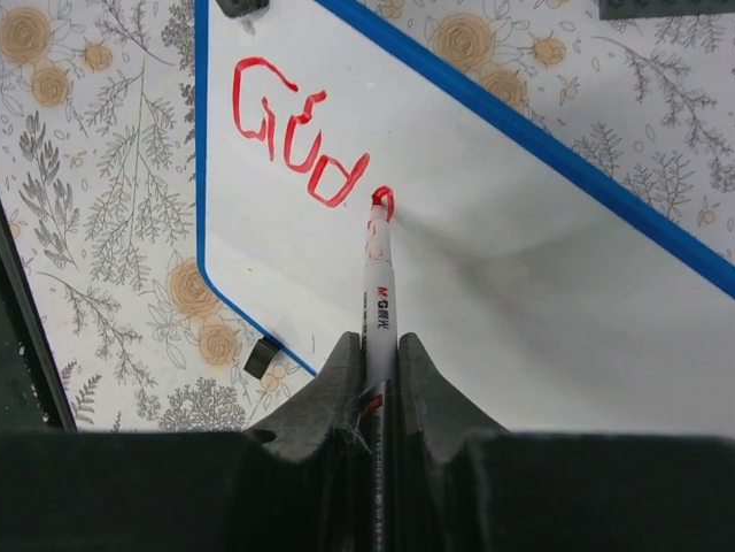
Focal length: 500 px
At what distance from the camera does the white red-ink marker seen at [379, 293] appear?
approximately 14.3 cm
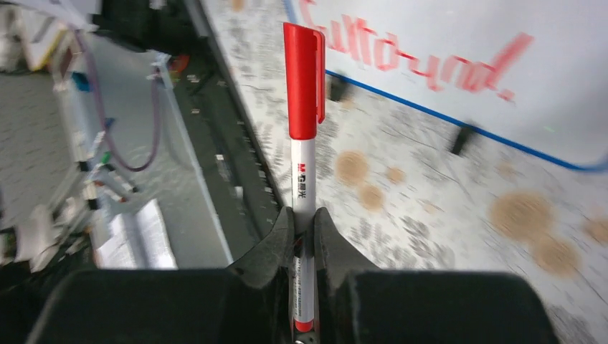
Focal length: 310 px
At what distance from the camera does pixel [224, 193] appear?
approximately 49.1 cm
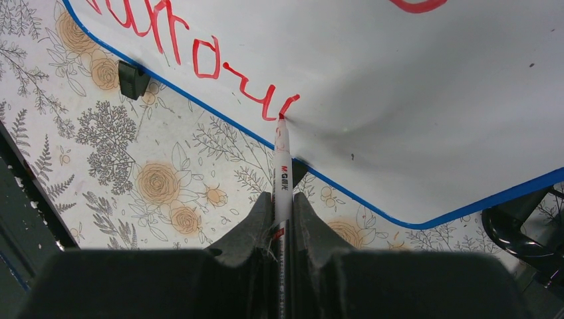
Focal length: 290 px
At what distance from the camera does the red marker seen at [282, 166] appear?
approximately 14.0 cm
